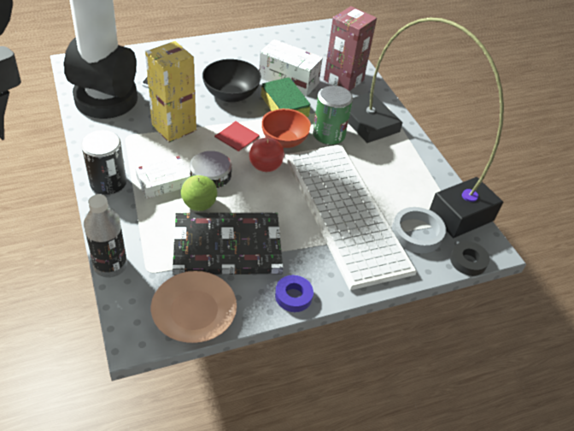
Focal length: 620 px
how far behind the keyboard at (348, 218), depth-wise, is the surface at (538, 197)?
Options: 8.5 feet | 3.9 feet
3.9 feet
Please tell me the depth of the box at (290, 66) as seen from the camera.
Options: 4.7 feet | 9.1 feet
4.7 feet
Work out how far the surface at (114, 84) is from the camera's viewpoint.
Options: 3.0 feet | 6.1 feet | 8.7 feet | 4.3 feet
4.3 feet
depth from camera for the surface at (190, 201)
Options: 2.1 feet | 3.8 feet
3.8 feet
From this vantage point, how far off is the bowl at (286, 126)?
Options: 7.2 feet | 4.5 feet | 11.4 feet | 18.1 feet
4.5 feet
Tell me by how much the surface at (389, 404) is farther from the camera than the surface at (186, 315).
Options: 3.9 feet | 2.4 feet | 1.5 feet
2.4 feet
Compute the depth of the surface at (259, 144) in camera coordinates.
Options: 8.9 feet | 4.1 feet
4.1 feet
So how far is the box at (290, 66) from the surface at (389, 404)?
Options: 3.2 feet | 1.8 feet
3.2 feet
